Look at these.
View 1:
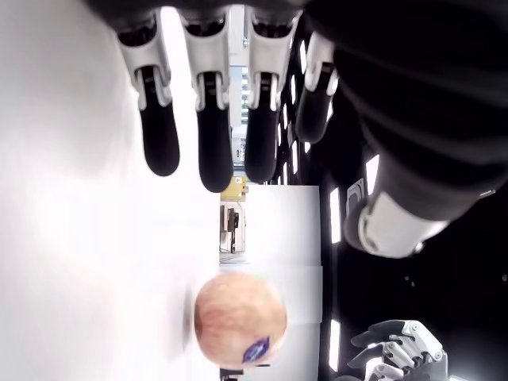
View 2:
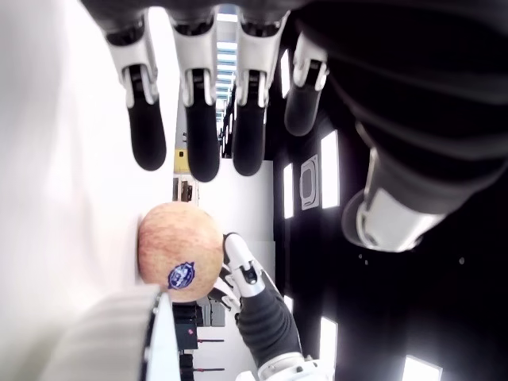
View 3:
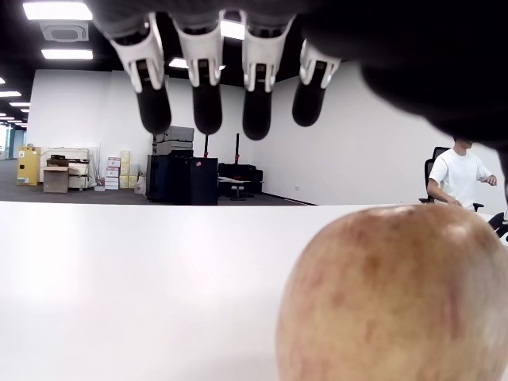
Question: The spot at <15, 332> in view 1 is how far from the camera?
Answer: That's 49 mm.

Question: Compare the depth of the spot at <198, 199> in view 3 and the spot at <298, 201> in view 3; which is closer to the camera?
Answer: Going with the spot at <198, 199> in view 3.

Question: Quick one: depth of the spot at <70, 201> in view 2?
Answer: It's roughly 107 mm from the lens.

